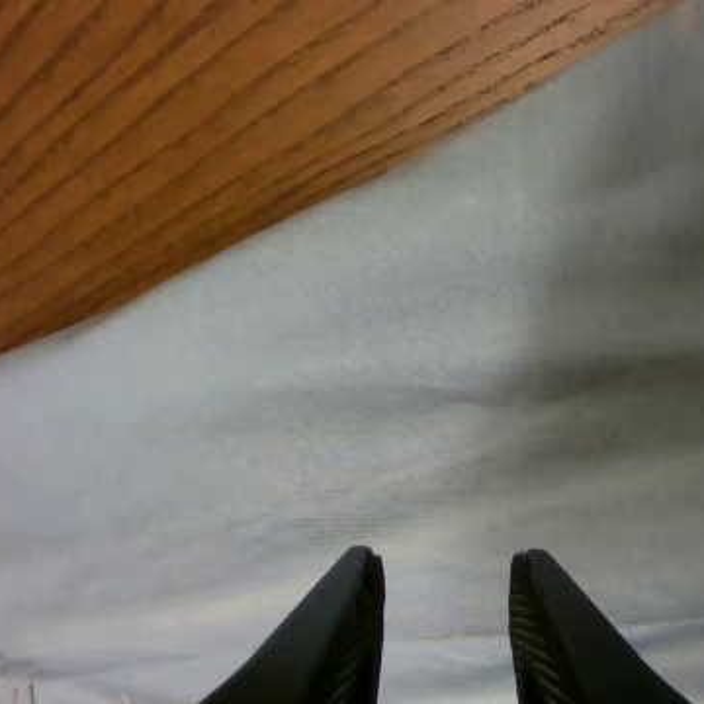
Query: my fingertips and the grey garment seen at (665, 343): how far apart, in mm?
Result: 84 mm
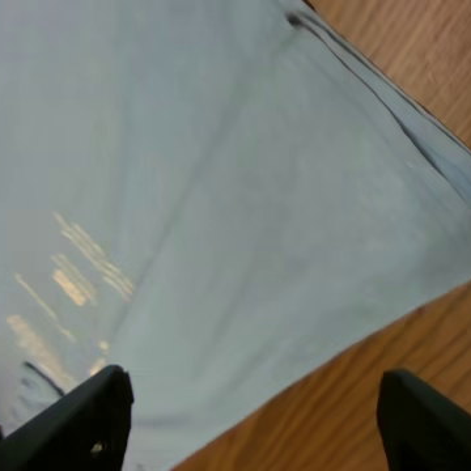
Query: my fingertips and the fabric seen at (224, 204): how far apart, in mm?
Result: 187 mm
